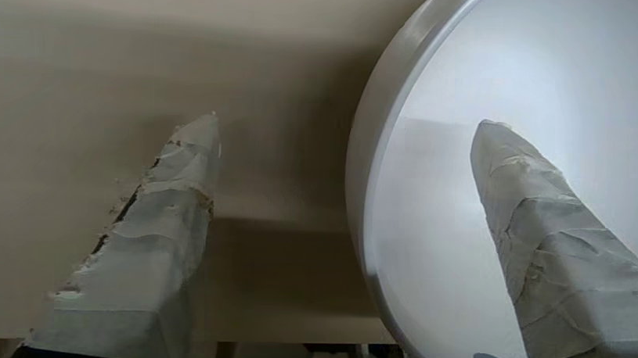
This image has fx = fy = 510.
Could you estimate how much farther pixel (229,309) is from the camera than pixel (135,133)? Pixel (229,309) sits 0.030 m further back.
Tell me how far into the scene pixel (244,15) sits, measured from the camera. It's 0.133 m away.
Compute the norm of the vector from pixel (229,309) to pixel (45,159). 0.073 m
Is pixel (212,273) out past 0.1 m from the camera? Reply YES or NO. YES
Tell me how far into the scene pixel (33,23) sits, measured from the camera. I'd estimate 0.123 m.
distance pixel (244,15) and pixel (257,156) About 0.040 m, straight-line.
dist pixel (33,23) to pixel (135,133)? approx 0.036 m
